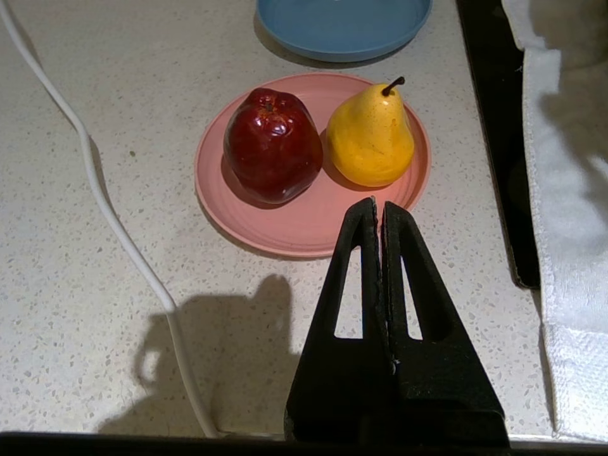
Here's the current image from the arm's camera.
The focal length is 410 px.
> If a tool must reach the yellow pear near (x=370, y=140) from the side facing the red apple near (x=272, y=144), is that right or left, from the camera's view?
Left.
> If a robot misplaced the yellow pear near (x=370, y=140) onto the red apple near (x=272, y=144)'s location, which direction in the image fixes it, right or left?
Right.
